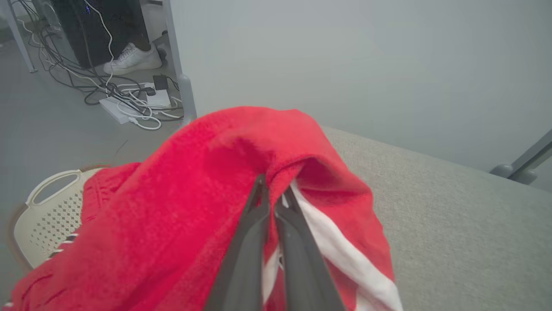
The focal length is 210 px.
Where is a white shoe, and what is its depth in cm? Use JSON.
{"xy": [135, 59], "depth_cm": 115.4}
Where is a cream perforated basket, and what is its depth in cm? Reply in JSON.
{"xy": [45, 220], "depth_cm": 44.0}
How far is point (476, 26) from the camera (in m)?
0.377
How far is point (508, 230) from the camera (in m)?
0.210
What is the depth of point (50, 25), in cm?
99.4
